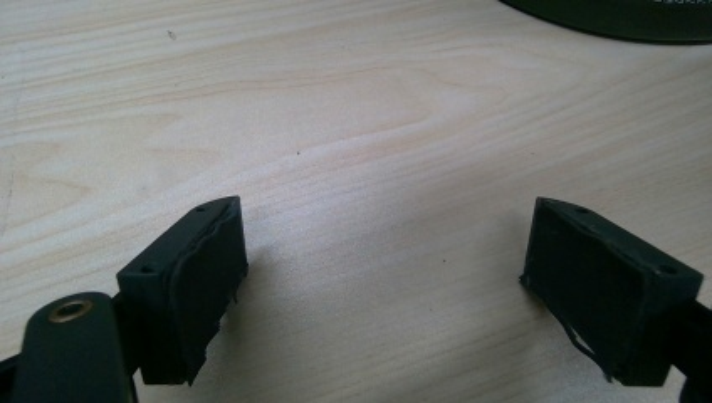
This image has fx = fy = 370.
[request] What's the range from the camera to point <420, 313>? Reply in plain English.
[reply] Maybe 100 millimetres.
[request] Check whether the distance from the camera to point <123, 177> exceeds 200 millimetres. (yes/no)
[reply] No.
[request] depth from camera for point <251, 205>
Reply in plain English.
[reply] 116 millimetres from the camera.
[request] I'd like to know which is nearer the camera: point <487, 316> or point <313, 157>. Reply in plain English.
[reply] Point <487, 316>.
